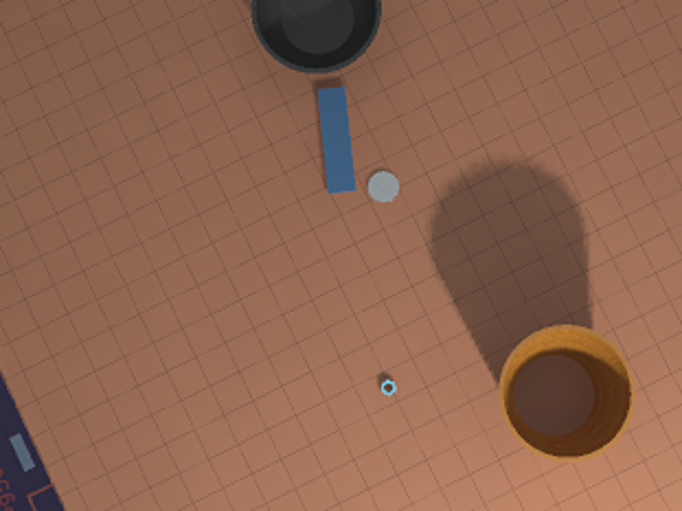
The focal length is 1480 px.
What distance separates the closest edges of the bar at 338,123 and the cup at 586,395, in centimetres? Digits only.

16.7

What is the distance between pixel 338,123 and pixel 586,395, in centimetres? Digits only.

26.0

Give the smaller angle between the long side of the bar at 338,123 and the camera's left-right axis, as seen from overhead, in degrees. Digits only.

84

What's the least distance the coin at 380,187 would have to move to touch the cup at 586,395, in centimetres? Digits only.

14.6

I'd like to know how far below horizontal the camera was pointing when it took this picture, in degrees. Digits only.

83

